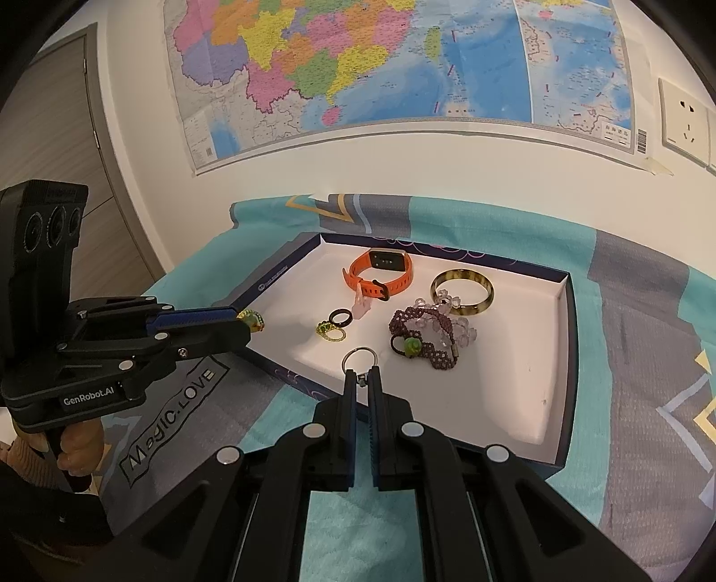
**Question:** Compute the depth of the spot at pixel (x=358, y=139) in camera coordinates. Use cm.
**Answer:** 33.9

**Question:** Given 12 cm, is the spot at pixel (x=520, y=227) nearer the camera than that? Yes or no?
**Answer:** no

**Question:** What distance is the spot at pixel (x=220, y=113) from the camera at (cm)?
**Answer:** 41.6

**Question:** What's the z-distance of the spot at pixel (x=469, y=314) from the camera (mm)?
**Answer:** 225

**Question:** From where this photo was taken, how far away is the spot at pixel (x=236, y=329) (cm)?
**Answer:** 13.5

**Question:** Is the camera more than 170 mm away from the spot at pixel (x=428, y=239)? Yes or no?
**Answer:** yes

